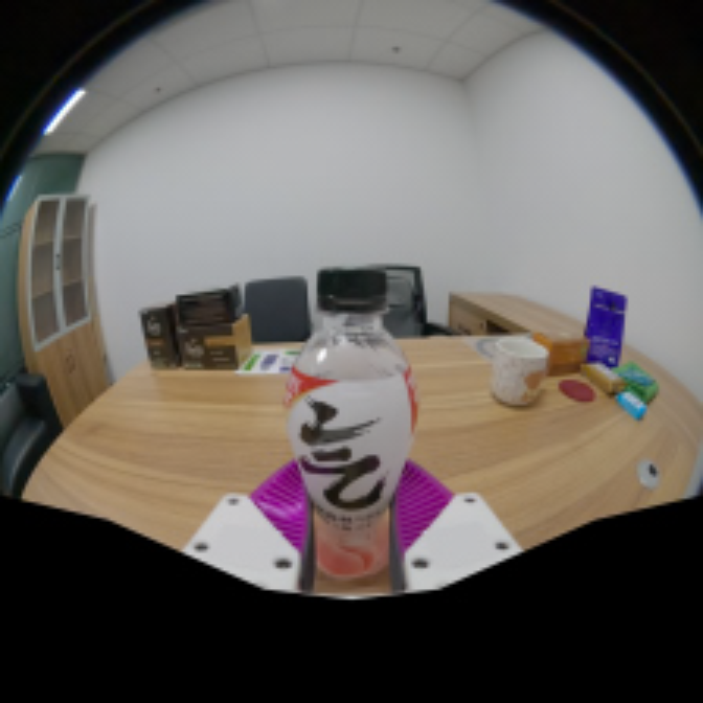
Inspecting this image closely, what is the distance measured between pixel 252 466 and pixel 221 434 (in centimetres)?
8.3

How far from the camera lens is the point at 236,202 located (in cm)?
146.7

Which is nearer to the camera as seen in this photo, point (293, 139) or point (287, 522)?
point (287, 522)

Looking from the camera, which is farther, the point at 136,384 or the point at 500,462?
the point at 136,384

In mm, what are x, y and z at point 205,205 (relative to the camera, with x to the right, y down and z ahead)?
(-971, -961, 1438)

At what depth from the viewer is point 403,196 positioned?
1.560 m

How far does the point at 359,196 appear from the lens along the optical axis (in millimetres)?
1540

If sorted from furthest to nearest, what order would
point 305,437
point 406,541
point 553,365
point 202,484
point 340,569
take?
point 553,365 > point 202,484 > point 340,569 > point 305,437 > point 406,541

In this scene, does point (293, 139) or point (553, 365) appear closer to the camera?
point (553, 365)

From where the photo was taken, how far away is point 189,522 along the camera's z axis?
0.187 metres

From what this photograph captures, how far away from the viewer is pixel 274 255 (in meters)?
1.619

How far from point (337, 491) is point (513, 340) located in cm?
42.5

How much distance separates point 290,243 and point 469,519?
174.6 cm

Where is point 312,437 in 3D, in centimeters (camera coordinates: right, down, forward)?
(-1.4, 3.1, 9.2)

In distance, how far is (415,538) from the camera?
0.073m

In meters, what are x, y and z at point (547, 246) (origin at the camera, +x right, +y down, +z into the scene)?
(1.025, -0.546, 1.082)

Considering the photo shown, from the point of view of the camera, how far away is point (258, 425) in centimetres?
35.5

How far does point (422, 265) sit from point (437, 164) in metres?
0.752

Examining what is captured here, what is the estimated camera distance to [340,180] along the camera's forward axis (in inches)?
58.80

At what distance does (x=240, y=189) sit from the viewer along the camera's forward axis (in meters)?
1.438

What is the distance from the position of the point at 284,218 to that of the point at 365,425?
1740mm

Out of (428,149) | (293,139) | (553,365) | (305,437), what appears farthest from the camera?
(428,149)

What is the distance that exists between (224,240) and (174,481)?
168.7cm
